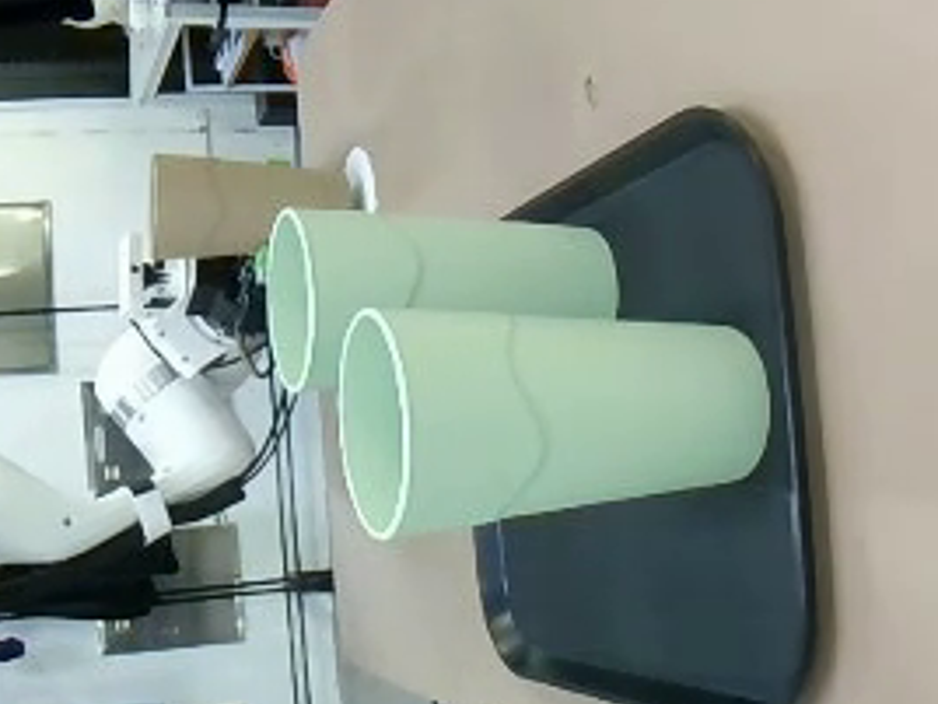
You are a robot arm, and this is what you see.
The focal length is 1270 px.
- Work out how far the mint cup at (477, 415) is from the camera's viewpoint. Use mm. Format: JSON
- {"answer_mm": 445}
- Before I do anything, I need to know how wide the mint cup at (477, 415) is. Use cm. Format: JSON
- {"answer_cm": 7.1}
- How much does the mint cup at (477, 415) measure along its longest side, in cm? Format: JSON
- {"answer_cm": 17.2}
